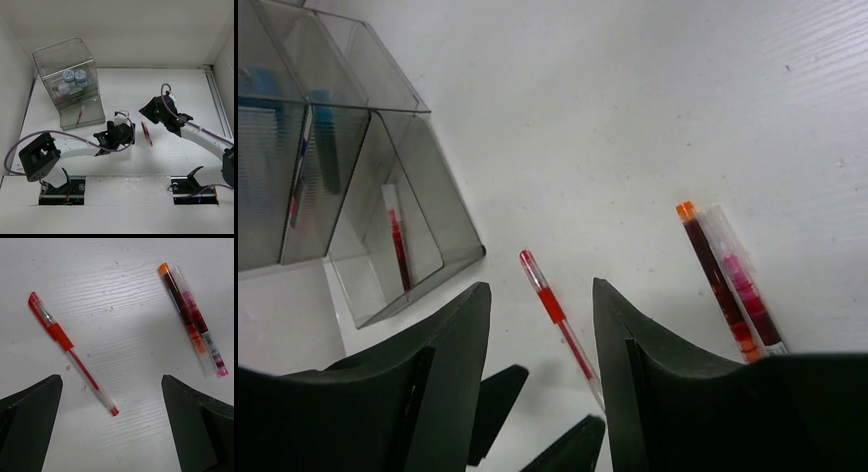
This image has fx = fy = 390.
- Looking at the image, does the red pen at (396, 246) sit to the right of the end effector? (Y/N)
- N
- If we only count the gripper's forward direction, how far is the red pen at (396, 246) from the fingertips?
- Approximately 209 mm
